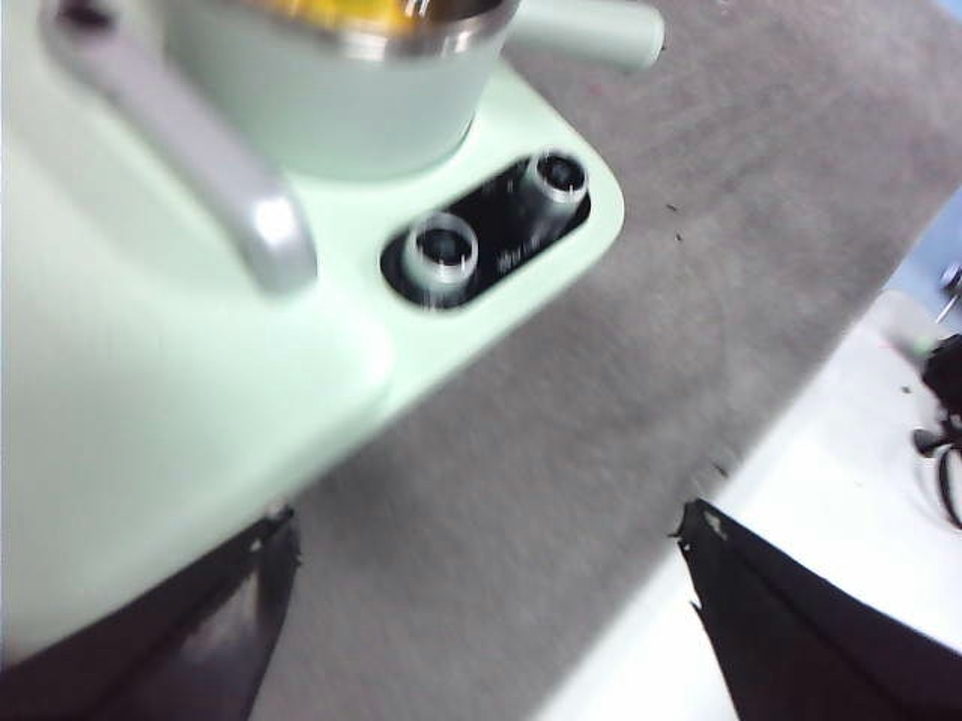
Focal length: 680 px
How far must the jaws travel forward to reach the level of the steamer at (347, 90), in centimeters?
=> 19.2
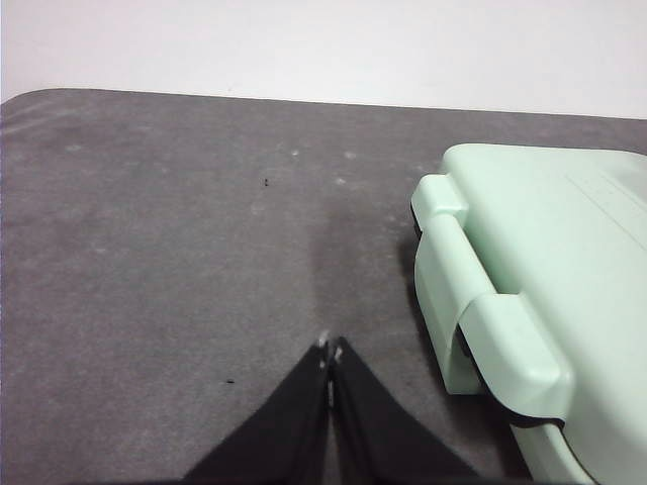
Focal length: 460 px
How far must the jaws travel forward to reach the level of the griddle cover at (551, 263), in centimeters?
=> 9.4
